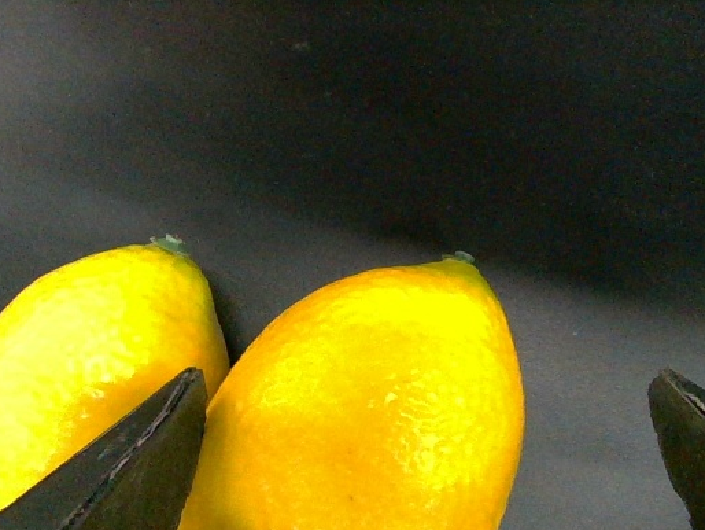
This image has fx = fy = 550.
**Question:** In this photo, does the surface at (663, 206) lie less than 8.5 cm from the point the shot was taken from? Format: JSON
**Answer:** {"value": false}

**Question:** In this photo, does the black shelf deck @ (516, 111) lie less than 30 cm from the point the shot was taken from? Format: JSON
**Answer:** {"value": true}

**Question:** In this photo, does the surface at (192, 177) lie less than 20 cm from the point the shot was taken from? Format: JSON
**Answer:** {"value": true}

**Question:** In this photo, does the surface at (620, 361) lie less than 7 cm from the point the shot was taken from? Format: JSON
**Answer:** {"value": false}

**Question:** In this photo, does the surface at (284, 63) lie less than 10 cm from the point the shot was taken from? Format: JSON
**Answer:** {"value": false}

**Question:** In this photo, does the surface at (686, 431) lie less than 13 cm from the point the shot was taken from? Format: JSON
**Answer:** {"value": true}

